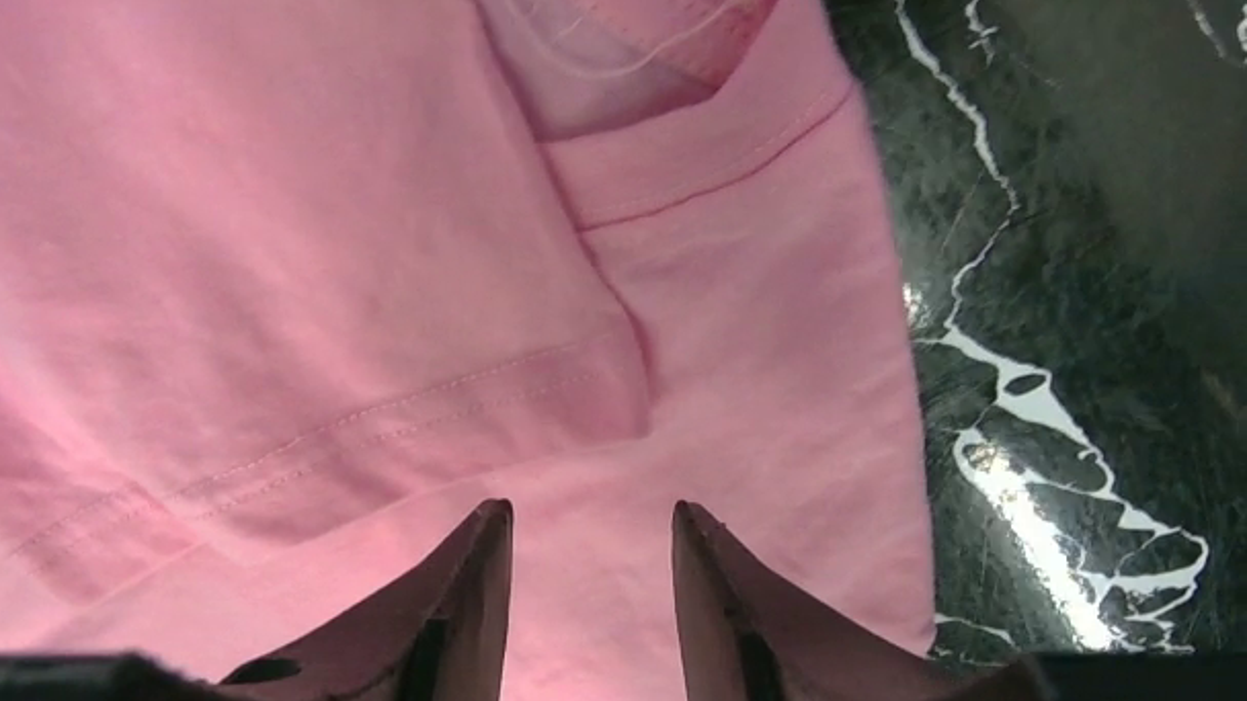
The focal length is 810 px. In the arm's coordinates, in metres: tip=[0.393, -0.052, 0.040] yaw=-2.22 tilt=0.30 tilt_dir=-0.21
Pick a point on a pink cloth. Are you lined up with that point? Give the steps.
Pink cloth: pixel (351, 226)
Spot straight below the gripper: (603, 452)
Offset right in the image ≈ -0.046 m
Offset up in the image ≈ 0.047 m
Image right, in the arm's axes = (cos(yaw), sin(yaw)) = (cos(-2.22), sin(-2.22)) = (-0.605, -0.797)
Image up, in the arm's axes = (-sin(yaw), cos(yaw)) = (0.797, -0.605)
Move = offset right × image right + offset up × image up = -0.046 × (-0.605, -0.797) + 0.047 × (0.797, -0.605) = (0.065, 0.008) m
New position = tip + move = (0.393, -0.052) + (0.065, 0.008) = (0.458, -0.044) m
Length of the move = √(0.065² + 0.008²) = 0.065 m
Lined up (within 0.02 m)? 0.065 ≥ 0.02, so no
